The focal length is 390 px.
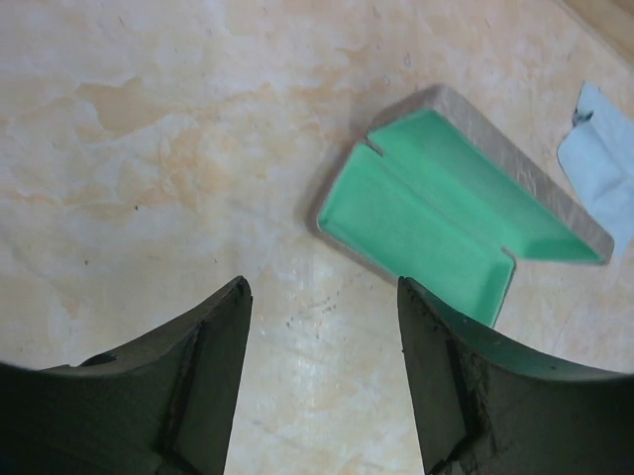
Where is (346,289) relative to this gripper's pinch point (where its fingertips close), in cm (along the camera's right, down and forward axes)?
(1.5, 1.4, 10.1)

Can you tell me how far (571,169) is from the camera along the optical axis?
34.4 cm

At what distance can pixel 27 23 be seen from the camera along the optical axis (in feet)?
0.599

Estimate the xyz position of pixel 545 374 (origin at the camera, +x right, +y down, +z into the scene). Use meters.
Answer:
(0.035, 0.021, 0.060)

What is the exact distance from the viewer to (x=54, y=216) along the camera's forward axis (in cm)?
18.6

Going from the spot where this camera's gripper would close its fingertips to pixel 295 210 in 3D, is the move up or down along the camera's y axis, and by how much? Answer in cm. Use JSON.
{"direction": "up", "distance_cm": 3.6}

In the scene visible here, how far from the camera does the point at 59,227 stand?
18.6 centimetres

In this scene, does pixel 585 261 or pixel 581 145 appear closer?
pixel 585 261

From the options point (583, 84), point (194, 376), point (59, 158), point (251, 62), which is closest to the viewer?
point (194, 376)

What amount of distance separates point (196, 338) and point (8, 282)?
0.147 metres

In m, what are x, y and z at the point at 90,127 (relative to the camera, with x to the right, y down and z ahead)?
(-0.116, -0.056, 0.192)

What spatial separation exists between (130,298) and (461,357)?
17.4 cm

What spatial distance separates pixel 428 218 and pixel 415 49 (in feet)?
0.399

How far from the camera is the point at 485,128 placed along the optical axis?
0.189 meters

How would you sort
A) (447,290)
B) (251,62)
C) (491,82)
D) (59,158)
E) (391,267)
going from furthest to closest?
(491,82), (447,290), (391,267), (251,62), (59,158)

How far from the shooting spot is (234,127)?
22.2 centimetres

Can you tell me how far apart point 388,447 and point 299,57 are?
26.3 cm

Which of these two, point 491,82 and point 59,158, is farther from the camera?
point 491,82

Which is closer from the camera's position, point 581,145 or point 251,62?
point 251,62

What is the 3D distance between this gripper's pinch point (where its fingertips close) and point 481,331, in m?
0.068

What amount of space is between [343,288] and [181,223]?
0.348 feet

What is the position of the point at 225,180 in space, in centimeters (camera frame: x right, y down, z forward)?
(-5.5, -3.3, 21.9)

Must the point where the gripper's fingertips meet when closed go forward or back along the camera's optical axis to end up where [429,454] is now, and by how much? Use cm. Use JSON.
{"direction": "back", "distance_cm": 4.5}

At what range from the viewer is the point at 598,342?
35.7cm

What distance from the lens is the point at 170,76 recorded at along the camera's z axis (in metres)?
0.208

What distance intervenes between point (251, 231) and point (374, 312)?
0.099 metres

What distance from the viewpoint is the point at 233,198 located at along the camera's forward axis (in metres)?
0.221
